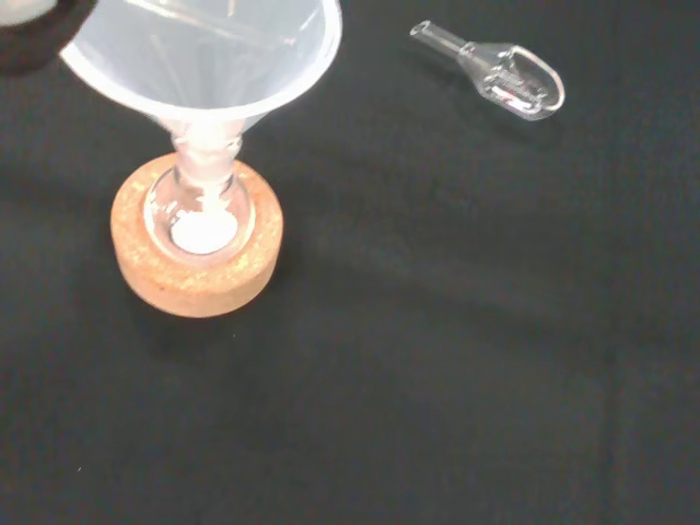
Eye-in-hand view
Can you tell if the small round-bottom flask located at x=203, y=216 is more than 17cm away from the camera? Answer yes or no. yes
Give me the range from the camera to pixel x=671, y=445. 35.8cm
Along the viewing direction, how far away is pixel x=232, y=446? 30.6cm
Could you estimate how far pixel x=526, y=413 is from the camera? 34.7cm
Depth reading at pixel x=300, y=322? 34.0cm
What distance is pixel x=329, y=182 from the camera at? 38.3cm
How far apart, point to point, are the small round-bottom flask located at x=203, y=216 and pixel x=671, y=445? 27.0cm
